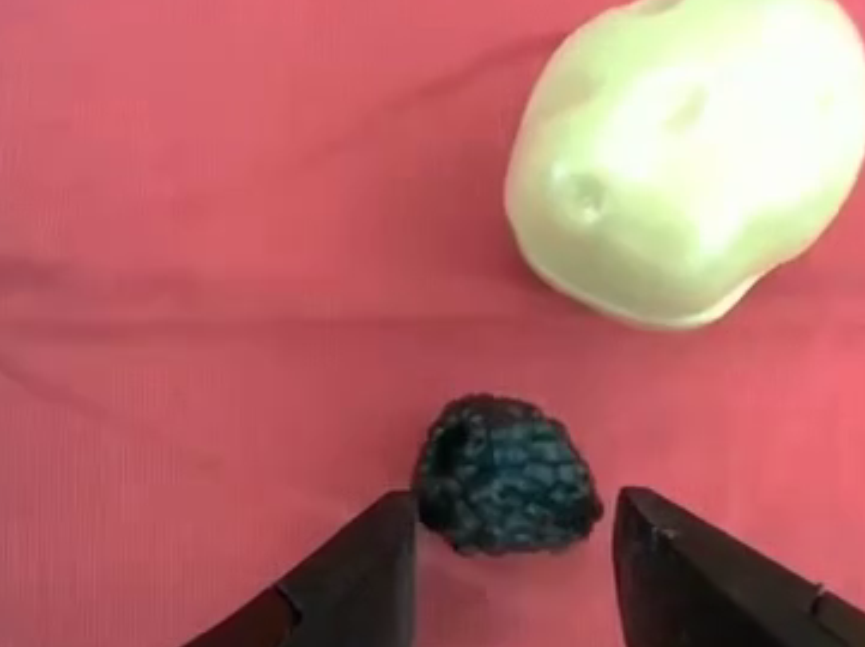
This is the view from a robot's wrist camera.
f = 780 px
Along the gripper frame's vertical axis, how far is the small dark berry @ (506, 475) from where the gripper points in centimetres? If it isn't there, say "absent". -> 0.9 centimetres up.
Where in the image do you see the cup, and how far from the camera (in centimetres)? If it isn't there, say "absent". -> absent
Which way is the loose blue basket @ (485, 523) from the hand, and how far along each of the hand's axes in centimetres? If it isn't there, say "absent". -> absent
